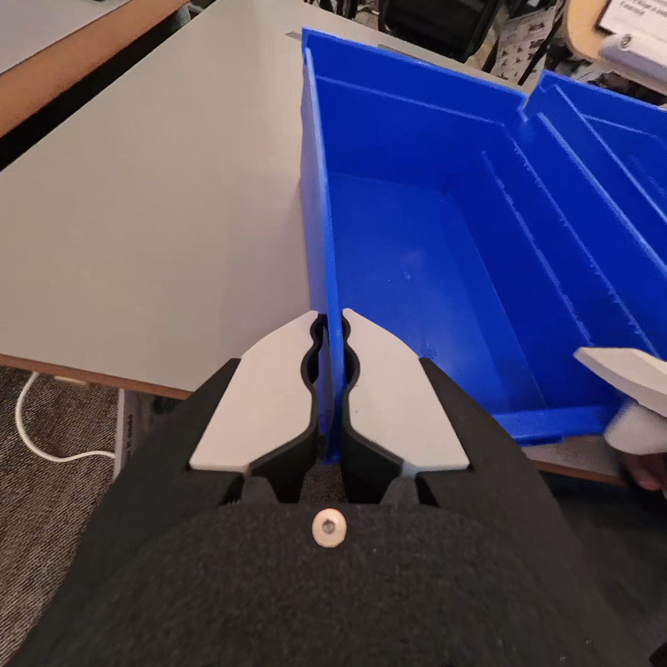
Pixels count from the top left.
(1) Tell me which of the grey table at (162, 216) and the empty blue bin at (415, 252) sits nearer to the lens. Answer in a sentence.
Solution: Comparing the grey table at (162, 216) and the empty blue bin at (415, 252), the smaller distance from the camera belongs to the grey table.
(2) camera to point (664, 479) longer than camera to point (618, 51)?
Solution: Nope
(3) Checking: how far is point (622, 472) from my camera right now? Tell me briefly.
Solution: Point (622, 472) is at a depth of 22 cm.
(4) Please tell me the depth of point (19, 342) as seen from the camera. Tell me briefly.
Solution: Point (19, 342) appears at a camera distance of 17 cm.
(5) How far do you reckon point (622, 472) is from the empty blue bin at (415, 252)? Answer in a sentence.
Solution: The segment joining point (622, 472) and the empty blue bin at (415, 252) has a length of 24 cm.
